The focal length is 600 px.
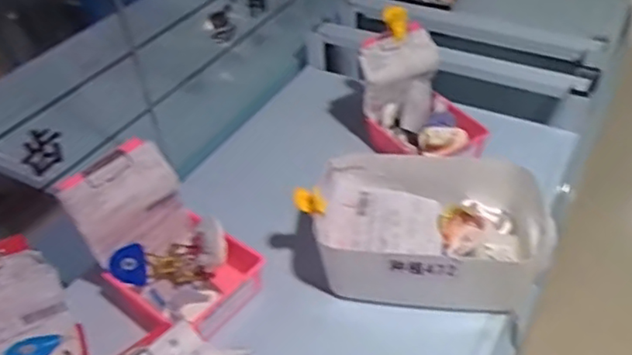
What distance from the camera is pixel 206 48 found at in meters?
1.109

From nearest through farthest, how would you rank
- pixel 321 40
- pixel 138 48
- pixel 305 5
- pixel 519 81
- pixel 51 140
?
pixel 51 140 → pixel 138 48 → pixel 519 81 → pixel 321 40 → pixel 305 5

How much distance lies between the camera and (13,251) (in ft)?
2.399

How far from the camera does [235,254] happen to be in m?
0.872

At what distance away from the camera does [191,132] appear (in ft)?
5.034

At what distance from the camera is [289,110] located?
1.243 meters

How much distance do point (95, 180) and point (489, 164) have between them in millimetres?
587

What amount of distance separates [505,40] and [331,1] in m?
0.509

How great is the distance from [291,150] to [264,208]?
136mm

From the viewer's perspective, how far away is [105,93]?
93.3 cm

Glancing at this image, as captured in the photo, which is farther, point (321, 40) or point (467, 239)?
point (321, 40)

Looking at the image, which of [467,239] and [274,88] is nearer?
[467,239]

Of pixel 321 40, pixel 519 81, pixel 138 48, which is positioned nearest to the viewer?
pixel 138 48

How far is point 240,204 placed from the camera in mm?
1125

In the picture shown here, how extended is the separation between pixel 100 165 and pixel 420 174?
483mm

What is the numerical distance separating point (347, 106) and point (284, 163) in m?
0.173

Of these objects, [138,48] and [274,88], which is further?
[274,88]

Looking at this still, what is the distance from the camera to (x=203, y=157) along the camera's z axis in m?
1.181

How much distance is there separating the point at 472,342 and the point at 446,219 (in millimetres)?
185

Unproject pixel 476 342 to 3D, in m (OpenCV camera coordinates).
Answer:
(0.215, 0.221, 0.793)

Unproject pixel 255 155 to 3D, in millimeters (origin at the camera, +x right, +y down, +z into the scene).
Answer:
(-120, -44, 1187)

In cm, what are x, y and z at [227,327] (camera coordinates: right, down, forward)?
(-12.5, 21.2, 85.4)

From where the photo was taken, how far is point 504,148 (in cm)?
111.2
